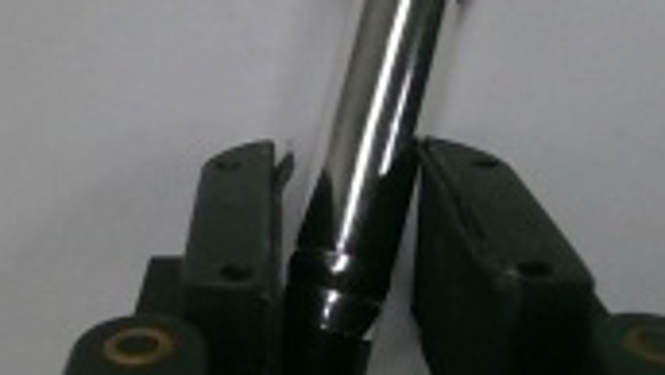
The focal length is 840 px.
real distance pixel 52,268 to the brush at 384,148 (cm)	4.8
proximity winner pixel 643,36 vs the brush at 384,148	brush at 384,148
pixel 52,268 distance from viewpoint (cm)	10.9
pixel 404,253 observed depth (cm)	9.7
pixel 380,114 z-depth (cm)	9.4
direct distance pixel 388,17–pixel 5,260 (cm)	5.9
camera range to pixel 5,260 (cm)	10.9
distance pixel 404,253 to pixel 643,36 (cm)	5.1
